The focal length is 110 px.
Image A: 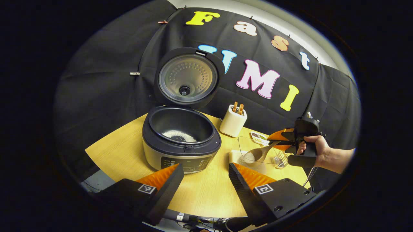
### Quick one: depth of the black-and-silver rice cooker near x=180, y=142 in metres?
approximately 0.223 m

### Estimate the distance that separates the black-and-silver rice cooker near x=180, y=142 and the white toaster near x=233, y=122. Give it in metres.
approximately 0.417 m

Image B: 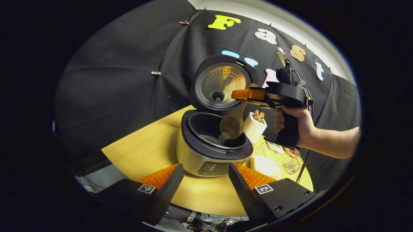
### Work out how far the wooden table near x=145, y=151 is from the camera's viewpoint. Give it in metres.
approximately 0.292 m

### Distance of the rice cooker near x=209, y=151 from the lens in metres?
approximately 0.219 m

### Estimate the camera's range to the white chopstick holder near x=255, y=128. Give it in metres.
approximately 0.565 m

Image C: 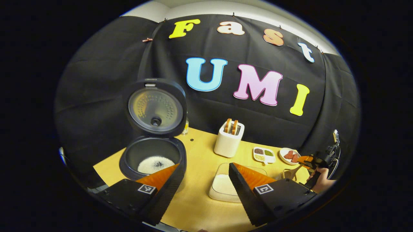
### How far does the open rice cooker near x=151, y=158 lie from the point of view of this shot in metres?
approximately 0.374 m

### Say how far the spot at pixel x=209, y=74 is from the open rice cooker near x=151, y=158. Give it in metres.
approximately 0.718 m

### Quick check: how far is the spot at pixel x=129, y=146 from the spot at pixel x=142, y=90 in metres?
approximately 0.231 m

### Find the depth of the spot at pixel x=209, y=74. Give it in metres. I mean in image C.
approximately 0.713 m

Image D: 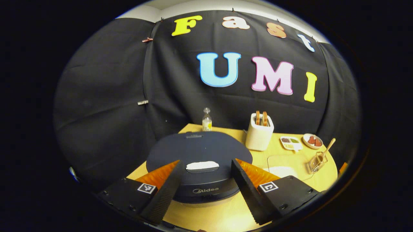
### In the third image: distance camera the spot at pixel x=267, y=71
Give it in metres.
approximately 0.598 m

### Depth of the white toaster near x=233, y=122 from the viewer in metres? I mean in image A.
approximately 0.579 m

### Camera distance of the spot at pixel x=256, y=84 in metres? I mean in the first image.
approximately 0.765 m

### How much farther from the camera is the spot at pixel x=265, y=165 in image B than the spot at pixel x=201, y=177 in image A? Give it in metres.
0.082 m

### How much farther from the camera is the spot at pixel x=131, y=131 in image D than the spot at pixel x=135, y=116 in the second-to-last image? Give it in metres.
0.347 m

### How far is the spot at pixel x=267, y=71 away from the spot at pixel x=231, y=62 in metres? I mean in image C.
approximately 0.278 m

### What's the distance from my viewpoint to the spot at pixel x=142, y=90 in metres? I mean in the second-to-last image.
approximately 0.259 m

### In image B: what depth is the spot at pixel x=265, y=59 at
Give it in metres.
approximately 0.653 m

